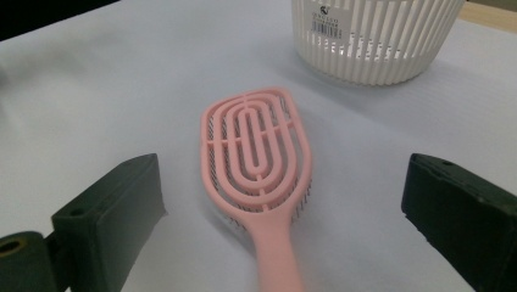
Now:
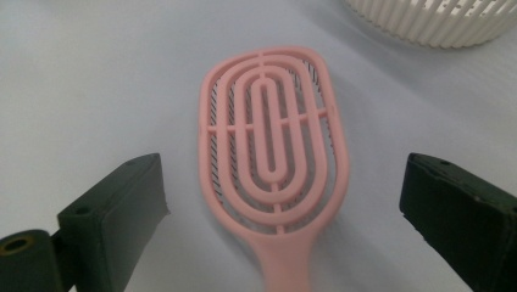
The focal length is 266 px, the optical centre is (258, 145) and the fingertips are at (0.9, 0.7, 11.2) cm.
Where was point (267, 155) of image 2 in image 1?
[252, 156]
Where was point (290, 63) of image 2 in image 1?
[267, 98]
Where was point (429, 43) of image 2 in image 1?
[369, 83]
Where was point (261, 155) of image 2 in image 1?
[247, 156]
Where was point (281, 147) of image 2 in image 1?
[262, 149]
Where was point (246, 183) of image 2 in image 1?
[238, 176]
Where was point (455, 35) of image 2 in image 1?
[384, 76]
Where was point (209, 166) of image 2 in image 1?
[208, 167]
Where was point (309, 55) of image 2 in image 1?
[280, 91]
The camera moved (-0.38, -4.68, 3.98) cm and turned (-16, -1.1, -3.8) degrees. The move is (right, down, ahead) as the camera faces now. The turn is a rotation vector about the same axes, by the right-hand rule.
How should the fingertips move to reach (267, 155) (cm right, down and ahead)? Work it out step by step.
In image 1: (252, 156)
Lens distortion: small
Without the rotation = (252, 156) rotated by (16, 1.1, 3.8) degrees = (259, 80)
Parallax in y = 80 - 155 = -75 px
Pixels from centre = 80 - 145 = -65 px
Depth = (focal length × move down - pixels from centre × move ahead) / parallax = (266 × (-4.68) - (-65) × 3.98) / (-75) = (-1244.88 - (-258.7)) / (-75) = -986.18 / (-75) = 13.1 cm
Right of the camera = (x - centre x) × depth / focal length = (267 - 258) × 13.1 / 266 = 0.4 cm
Down from the camera = (y - centre y) × depth / focal length = (155 - 145) × 13.1 / 266 = 0.5 cm
From the fingertips = (right, down, depth) - fingertips = (0.4, 0.5, 13.1) - (0.9, 0.7, 11.2) = (-0.5, -0.2, 1.9) cm
Between the fingers? no
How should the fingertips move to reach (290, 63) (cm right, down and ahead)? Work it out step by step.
In image 1: (267, 98)
Lens distortion: small
Without the rotation = (267, 98) rotated by (16, 1.1, 3.8) degrees = (279, 16)
Parallax in y = 16 - 63 = -47 px
Pixels from centre = 16 - 145 = -129 px
Depth = (focal length × move down - pixels from centre × move ahead) / parallax = (266 × (-4.68) - (-129) × 3.98) / (-47) = (-1244.88 - (-513.42)) / (-47) = -731.46 / (-47) = 15.6 cm
Right of the camera = (x - centre x) × depth / focal length = (290 - 258) × 15.6 / 266 = 1.9 cm
Down from the camera = (y - centre y) × depth / focal length = (63 - 145) × 15.6 / 266 = -4.8 cm
From the fingertips = (right, down, depth) - fingertips = (1.9, -4.8, 15.6) - (0.9, 0.7, 11.2) = (1.0, -5.5, 4.4) cm
Between the fingers? no
